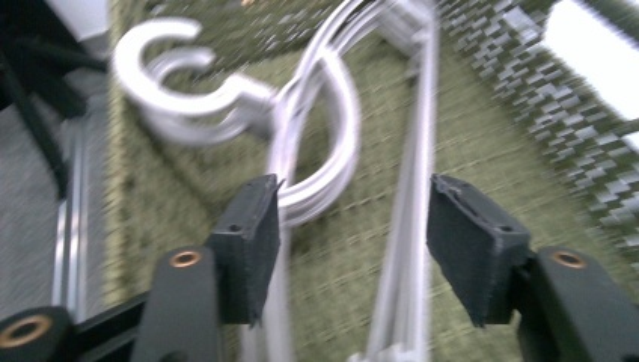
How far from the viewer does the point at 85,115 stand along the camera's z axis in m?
1.128

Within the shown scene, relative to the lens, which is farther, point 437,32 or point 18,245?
point 18,245

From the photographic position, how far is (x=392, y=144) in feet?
0.870

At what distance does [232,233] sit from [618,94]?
216 millimetres

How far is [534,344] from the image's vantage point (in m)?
0.063

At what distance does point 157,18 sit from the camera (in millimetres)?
263

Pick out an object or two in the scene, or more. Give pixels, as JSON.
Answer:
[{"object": "pale grey hangers", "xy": [332, 151]}, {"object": "thick open hook", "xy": [177, 94]}]

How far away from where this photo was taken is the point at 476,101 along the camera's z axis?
0.276 meters

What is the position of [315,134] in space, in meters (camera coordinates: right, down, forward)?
(-0.004, -0.039, 0.276)

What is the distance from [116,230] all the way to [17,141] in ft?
4.504

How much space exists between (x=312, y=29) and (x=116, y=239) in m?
0.265

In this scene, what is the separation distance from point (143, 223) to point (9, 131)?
141.2 centimetres

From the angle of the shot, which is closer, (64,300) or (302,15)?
(302,15)

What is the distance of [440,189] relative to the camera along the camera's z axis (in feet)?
0.298

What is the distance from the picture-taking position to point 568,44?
194mm

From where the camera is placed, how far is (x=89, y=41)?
1217 millimetres

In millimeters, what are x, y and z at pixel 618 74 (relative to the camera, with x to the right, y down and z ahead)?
(158, -56, 172)

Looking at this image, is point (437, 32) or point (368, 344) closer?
point (368, 344)
